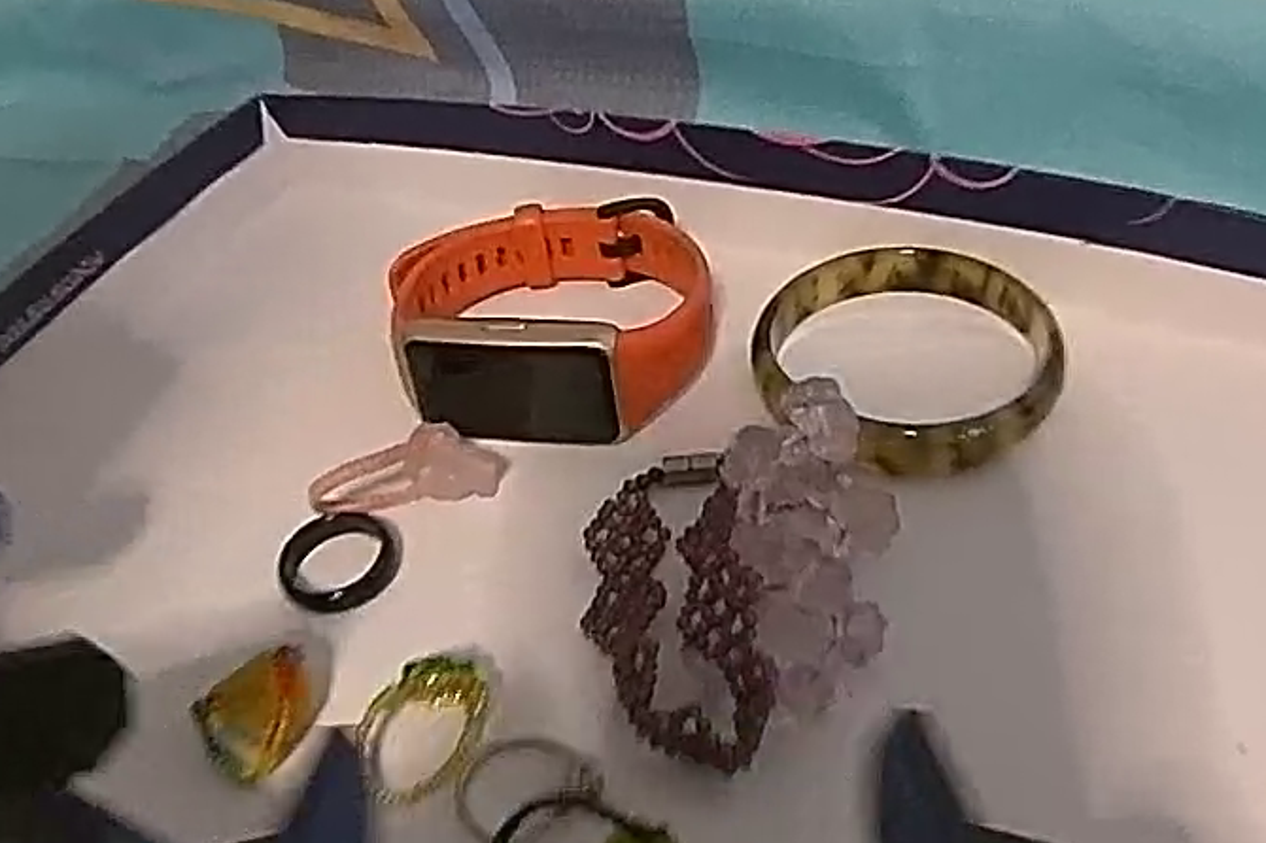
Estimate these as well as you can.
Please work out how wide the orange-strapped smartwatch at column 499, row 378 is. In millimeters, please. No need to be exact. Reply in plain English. The real-world width of the orange-strapped smartwatch at column 499, row 378 is close to 61 mm.
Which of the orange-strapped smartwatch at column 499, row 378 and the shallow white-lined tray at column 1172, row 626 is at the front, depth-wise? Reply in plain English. Of the orange-strapped smartwatch at column 499, row 378 and the shallow white-lined tray at column 1172, row 626, the shallower in depth is the shallow white-lined tray.
